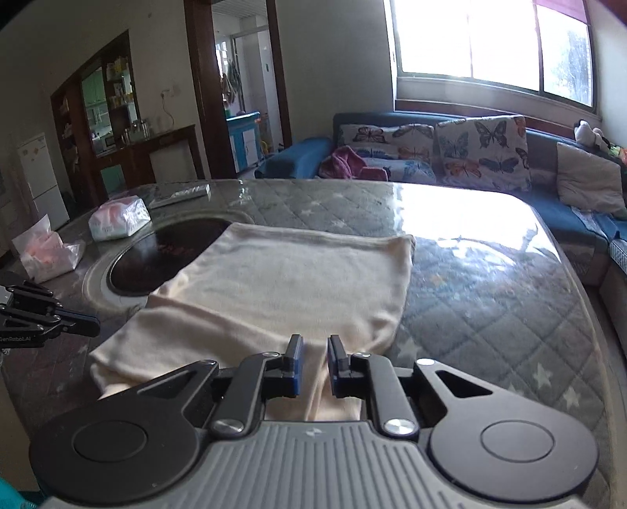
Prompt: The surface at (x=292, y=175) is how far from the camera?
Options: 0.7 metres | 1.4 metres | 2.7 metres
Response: 1.4 metres

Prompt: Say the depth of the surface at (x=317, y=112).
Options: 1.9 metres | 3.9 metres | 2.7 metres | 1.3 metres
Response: 1.9 metres

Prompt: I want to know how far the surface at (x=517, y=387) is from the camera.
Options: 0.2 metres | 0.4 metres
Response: 0.2 metres

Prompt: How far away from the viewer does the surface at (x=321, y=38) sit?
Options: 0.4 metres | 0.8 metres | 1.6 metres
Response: 1.6 metres

